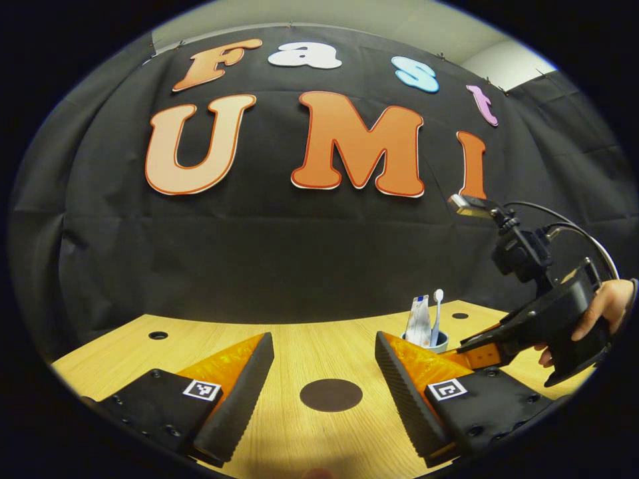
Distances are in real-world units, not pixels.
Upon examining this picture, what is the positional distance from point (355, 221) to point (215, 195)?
1.182 ft

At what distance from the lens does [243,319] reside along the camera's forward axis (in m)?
0.539

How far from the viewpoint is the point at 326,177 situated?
0.500 m

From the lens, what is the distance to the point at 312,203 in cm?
51.1

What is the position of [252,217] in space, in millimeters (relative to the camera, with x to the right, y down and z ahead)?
(-159, -61, 488)

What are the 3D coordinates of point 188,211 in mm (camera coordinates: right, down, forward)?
(-325, -80, 452)

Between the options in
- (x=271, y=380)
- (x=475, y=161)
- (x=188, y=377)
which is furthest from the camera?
(x=475, y=161)

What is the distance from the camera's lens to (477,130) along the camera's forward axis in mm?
564

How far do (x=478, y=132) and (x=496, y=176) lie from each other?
0.705ft

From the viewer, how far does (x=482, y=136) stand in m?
0.570

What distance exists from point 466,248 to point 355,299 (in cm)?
45.7

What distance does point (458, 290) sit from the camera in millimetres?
669

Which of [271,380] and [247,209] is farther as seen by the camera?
[247,209]

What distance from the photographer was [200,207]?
0.456 meters

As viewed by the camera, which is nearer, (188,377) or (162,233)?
(188,377)

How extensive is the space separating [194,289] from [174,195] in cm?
28.8

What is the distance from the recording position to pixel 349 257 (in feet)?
1.843

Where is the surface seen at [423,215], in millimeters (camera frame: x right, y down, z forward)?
(310, -84, 582)

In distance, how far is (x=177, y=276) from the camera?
0.475 metres

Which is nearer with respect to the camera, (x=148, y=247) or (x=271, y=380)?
(x=271, y=380)

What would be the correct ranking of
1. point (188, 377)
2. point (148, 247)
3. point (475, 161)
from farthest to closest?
point (475, 161) > point (148, 247) > point (188, 377)

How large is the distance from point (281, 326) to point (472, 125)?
107.1 centimetres

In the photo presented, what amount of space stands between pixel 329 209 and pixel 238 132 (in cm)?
32.5
